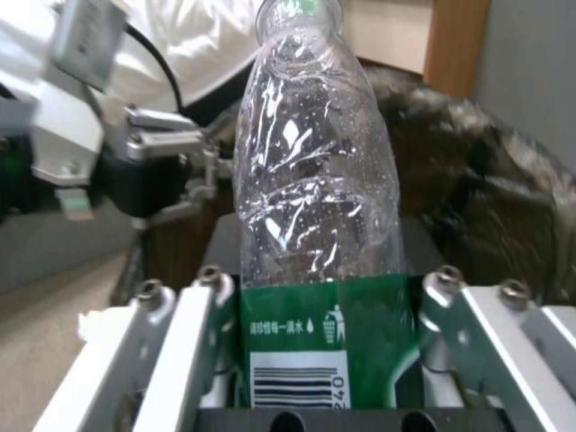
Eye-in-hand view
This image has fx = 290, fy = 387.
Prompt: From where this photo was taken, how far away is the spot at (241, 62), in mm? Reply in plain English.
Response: From the lens, the spot at (241, 62) is about 810 mm away.

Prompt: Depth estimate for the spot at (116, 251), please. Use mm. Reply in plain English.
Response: The spot at (116, 251) appears at a camera distance of 846 mm.

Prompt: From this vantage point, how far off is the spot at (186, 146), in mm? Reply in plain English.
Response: The distance between the lens and the spot at (186, 146) is 188 mm.

